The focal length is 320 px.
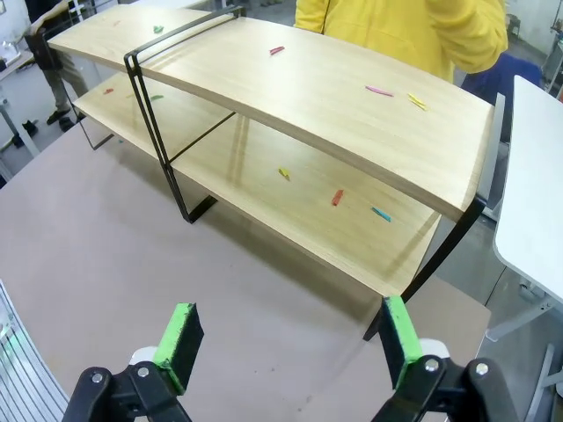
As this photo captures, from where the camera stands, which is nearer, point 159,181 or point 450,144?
point 450,144

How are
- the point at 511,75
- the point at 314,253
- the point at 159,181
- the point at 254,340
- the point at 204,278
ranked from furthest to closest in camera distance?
the point at 511,75, the point at 159,181, the point at 204,278, the point at 254,340, the point at 314,253

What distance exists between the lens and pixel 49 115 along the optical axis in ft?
7.609

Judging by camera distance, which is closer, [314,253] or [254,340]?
[314,253]

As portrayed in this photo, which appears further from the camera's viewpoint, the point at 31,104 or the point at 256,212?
the point at 31,104

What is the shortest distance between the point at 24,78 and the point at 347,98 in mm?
4759

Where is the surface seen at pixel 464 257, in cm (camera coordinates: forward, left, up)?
(150.3, -97.3, -21.6)

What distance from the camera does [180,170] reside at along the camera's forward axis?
47.8 centimetres

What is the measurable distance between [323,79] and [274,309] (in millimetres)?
366

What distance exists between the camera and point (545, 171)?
0.725 m

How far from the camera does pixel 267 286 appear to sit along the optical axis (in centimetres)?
53.9

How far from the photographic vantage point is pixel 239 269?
0.559m

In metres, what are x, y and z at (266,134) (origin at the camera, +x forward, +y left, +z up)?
(0.525, 0.025, 0.138)

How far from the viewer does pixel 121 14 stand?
1.615 ft

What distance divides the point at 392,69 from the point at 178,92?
465 millimetres

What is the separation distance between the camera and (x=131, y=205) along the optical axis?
64.4 cm

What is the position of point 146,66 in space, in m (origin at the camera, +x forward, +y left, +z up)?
(0.337, 0.167, 0.185)

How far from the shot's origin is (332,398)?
42.8cm

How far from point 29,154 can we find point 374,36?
271.1 centimetres

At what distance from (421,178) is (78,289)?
24.08 inches

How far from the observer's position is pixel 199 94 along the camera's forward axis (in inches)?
12.28

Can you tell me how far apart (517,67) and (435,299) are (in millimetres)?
1734

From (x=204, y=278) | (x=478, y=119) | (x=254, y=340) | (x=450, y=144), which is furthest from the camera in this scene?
(x=204, y=278)
